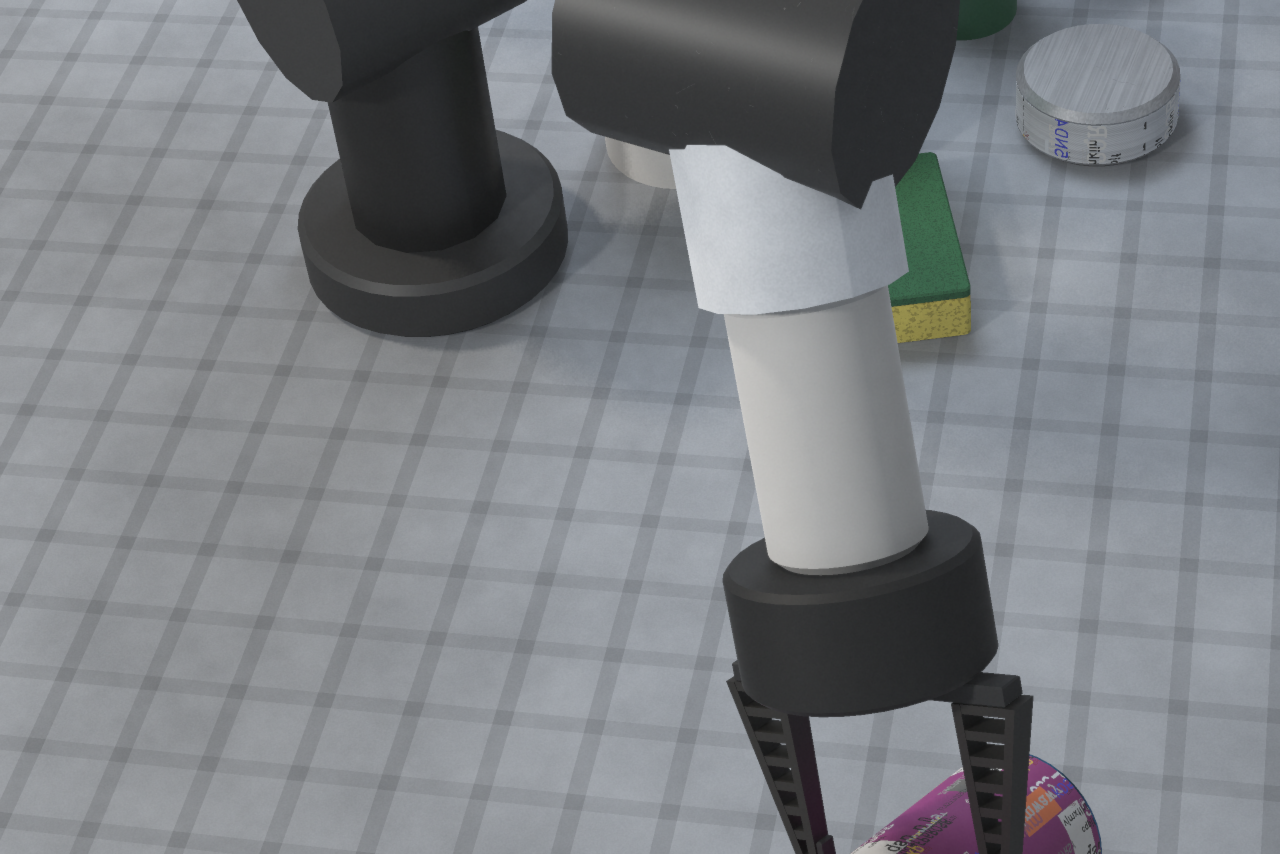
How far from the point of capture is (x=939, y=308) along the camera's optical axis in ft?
4.229

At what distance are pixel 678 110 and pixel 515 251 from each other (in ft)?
2.129

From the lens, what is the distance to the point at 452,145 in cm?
129.6

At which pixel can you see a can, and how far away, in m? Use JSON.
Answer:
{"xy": [1097, 95], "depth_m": 1.373}

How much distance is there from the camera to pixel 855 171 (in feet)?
2.241

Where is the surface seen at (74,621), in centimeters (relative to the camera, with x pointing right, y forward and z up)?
(-26.0, 122.5, -9.0)

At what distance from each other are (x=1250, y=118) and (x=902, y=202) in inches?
8.23

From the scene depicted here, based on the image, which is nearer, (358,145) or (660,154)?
(358,145)

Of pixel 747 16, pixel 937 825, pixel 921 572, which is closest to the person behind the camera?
pixel 747 16

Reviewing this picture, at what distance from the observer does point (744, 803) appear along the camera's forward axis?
1.114 meters

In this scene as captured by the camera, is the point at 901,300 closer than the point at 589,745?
No

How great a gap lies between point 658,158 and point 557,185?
0.062 m

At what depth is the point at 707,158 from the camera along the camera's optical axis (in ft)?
2.270

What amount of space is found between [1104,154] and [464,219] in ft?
1.094

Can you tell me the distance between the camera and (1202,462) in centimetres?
122.8

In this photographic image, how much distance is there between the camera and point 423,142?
4.224 ft

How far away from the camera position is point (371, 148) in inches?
50.93

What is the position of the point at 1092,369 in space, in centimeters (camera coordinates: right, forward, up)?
(21.8, 127.9, 2.8)
